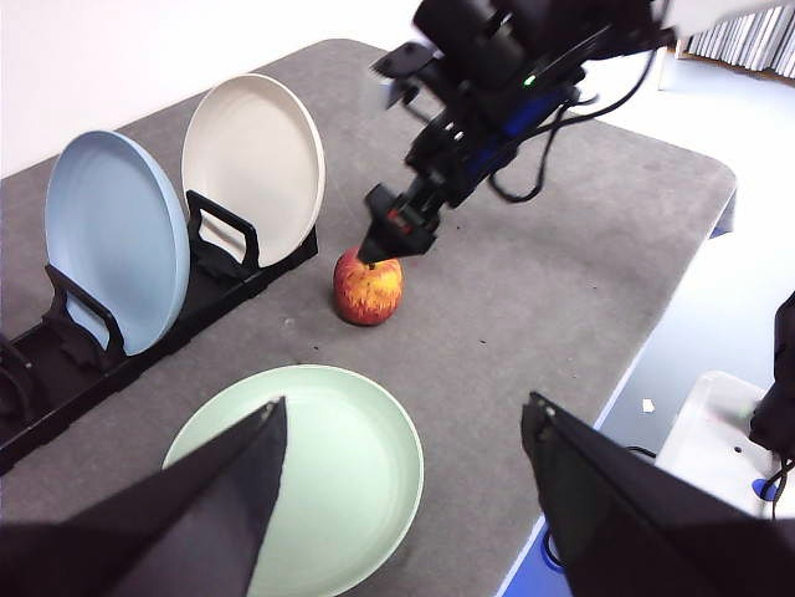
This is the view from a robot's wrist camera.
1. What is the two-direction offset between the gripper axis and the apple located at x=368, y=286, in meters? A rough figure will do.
0.04 m to the left, 0.10 m down
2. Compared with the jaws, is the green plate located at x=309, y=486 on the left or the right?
left
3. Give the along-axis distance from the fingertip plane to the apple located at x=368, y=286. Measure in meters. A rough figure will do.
0.39 m
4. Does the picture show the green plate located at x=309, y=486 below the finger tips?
yes
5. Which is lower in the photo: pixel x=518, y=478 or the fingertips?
pixel x=518, y=478
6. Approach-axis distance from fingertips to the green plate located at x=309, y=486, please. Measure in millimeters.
248 mm
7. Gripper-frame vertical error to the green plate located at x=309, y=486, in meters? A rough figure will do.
0.22 m down
